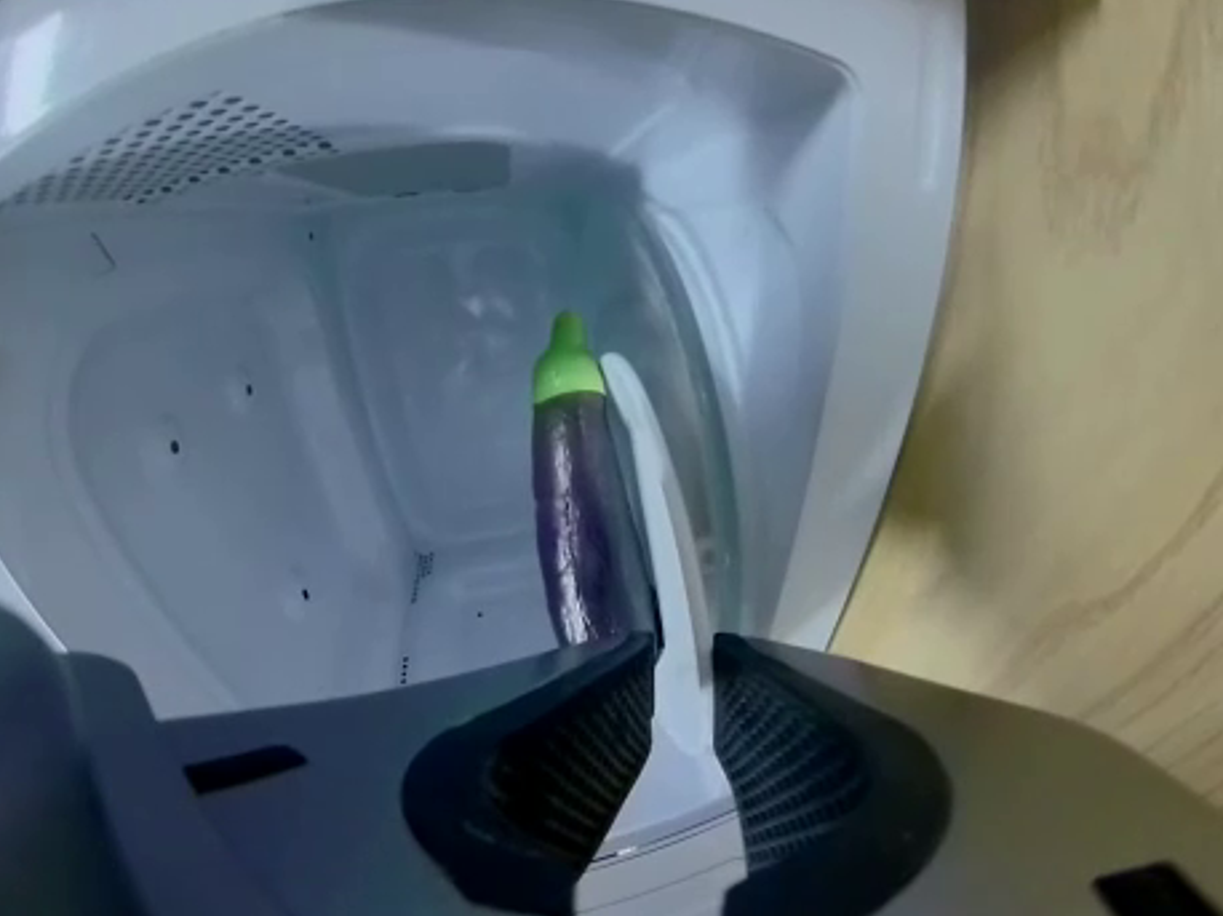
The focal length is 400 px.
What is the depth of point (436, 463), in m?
0.287
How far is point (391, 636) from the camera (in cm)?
23.3
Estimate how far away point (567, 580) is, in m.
0.130
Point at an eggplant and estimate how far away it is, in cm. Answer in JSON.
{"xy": [588, 532], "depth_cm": 13.2}
